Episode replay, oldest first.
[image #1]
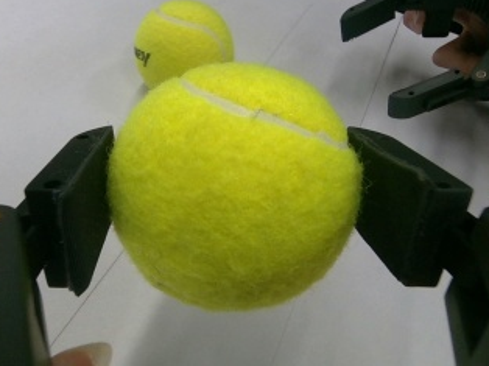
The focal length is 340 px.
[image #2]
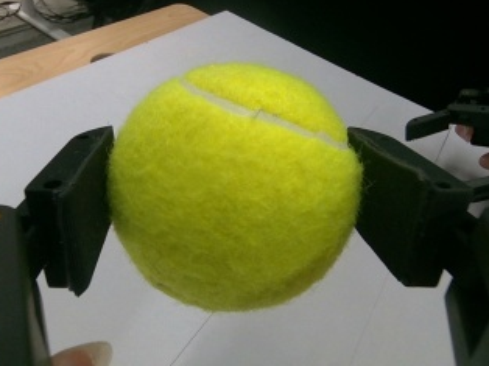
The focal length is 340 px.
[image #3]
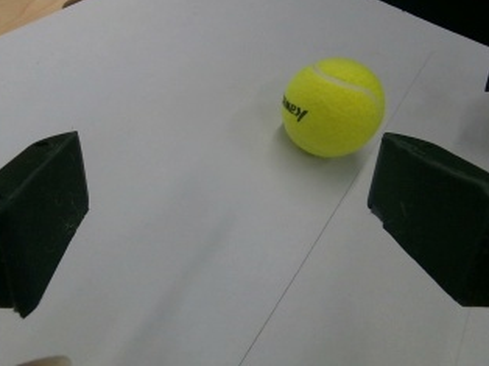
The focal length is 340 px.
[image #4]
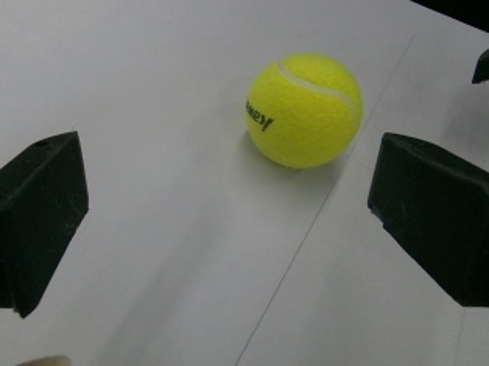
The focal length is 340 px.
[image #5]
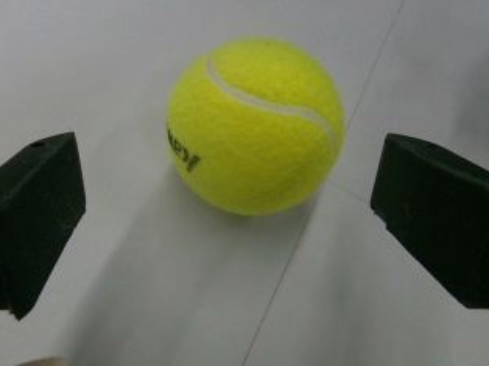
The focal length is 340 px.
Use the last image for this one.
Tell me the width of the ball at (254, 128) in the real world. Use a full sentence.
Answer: The real width of the ball at (254, 128) is roughly 6.0 cm.
